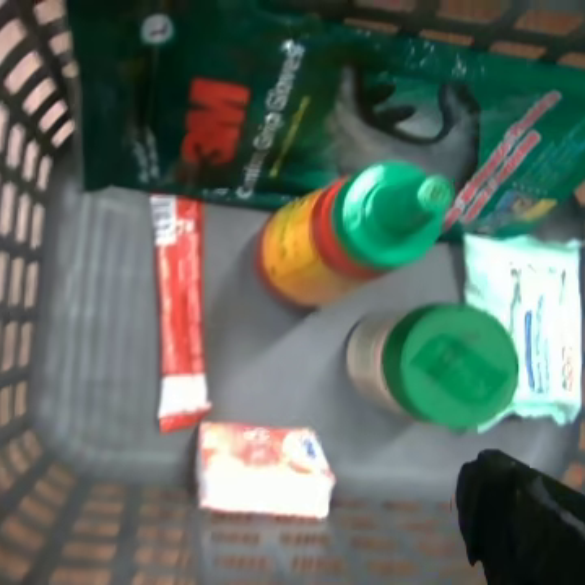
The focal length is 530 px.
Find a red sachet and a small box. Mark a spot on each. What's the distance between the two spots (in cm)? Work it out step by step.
Red sachet: pixel (181, 309), depth ≈ 33.0 cm
Small box: pixel (262, 468), depth ≈ 28.7 cm
Gap across the image ≈ 9.8 cm
Depth gap = 33.0 − 28.7 = 4.3 cm
Total distance = √(gap across the image² + depth gap²) = √(9.8² + 4.3²) = 10.7 cm
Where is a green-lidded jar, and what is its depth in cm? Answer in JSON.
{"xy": [437, 366], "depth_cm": 26.8}
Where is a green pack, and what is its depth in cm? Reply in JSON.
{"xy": [187, 114], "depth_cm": 28.0}
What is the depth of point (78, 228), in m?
0.337
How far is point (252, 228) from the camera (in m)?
0.349
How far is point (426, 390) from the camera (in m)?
0.267
